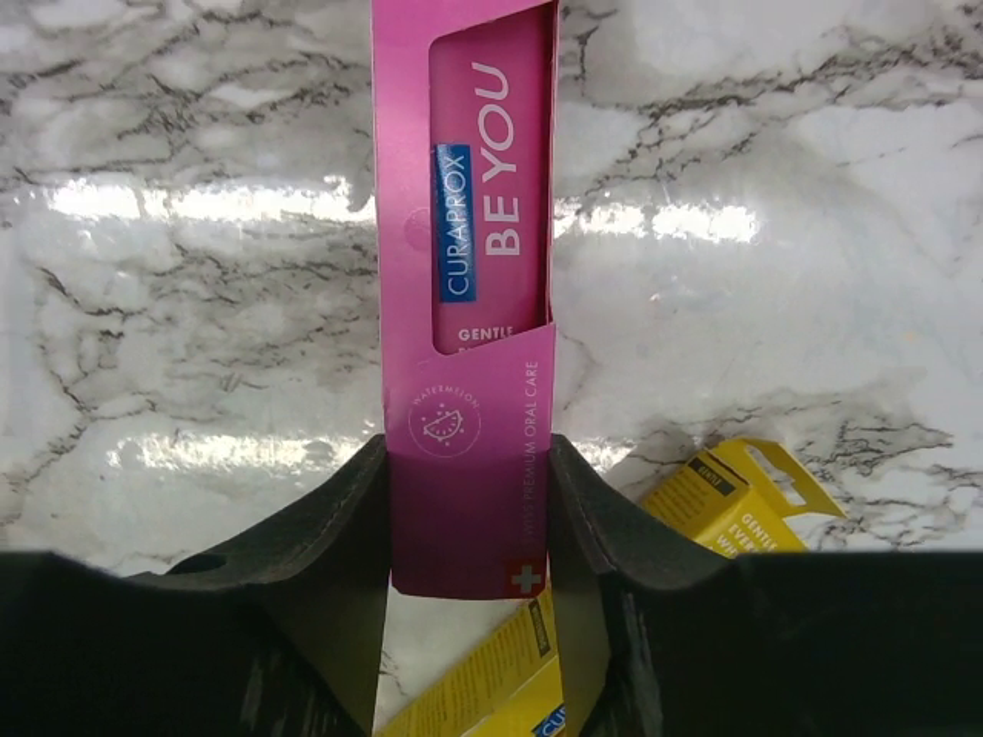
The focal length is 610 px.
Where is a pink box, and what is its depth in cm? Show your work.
Position in the image: (463, 68)
Edges: (381, 299), (547, 299)
Size in pixels = 547 − 381 = 166 px
Actual size ≈ 3.5 cm
Distance from the camera = focal length × actual size / size in pixels = 610 × 3.5 / 166 = 12.9 cm
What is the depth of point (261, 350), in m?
0.181
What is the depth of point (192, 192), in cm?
17.3
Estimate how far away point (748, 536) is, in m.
0.160
